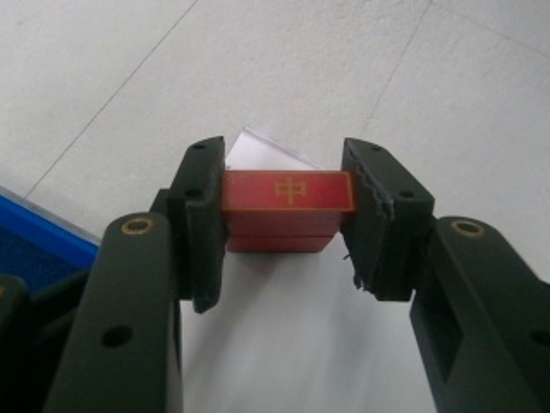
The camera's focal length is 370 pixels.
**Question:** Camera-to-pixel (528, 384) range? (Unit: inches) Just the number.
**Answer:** 1.9

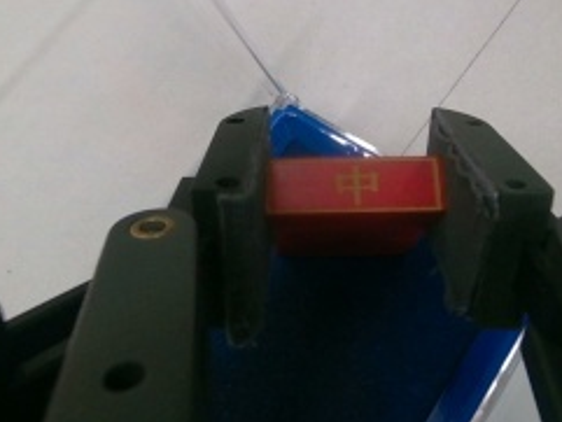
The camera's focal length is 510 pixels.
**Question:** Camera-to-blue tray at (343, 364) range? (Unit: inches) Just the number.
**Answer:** 4.7

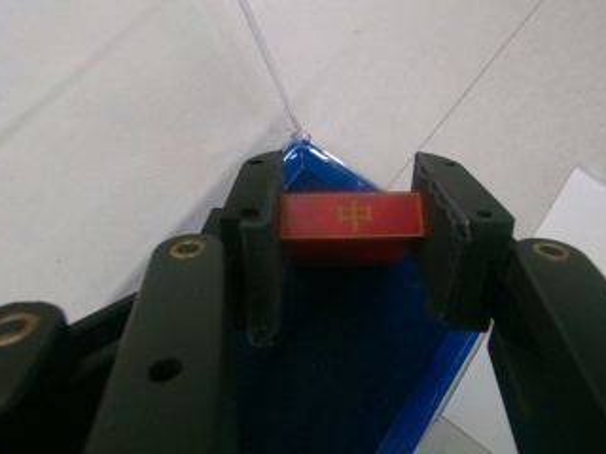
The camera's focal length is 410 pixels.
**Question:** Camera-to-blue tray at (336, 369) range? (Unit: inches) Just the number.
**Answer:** 4.6

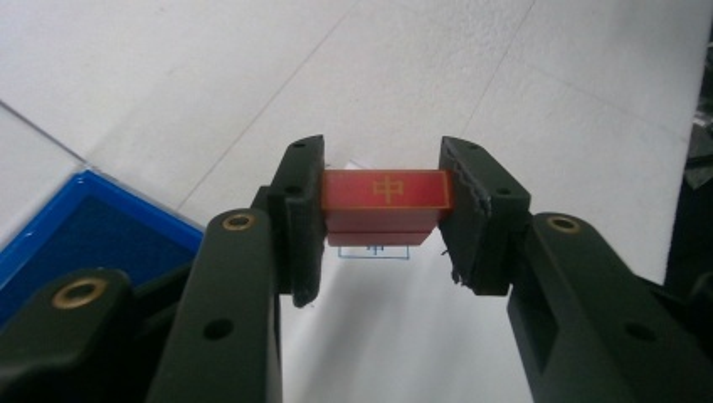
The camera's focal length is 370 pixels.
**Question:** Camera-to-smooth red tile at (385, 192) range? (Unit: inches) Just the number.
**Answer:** 4.1

